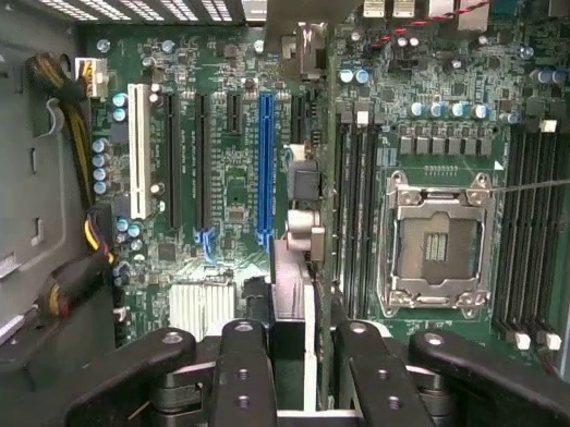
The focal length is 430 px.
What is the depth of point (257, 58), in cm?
27.6
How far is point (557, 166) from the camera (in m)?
0.280
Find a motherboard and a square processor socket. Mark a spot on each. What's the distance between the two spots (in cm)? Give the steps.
Motherboard: pixel (425, 121), depth ≈ 27.9 cm
Square processor socket: pixel (437, 228), depth ≈ 28.7 cm
Gap in the image plane ≈ 7.2 cm
Depth gap = 28.7 - 27.9 = 0.8 cm
Total distance = sqrt(gap in the image plane^2 + depth gap^2) = sqrt(7.2^2 + 0.8^2) = 7.2 cm
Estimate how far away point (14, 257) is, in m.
0.214
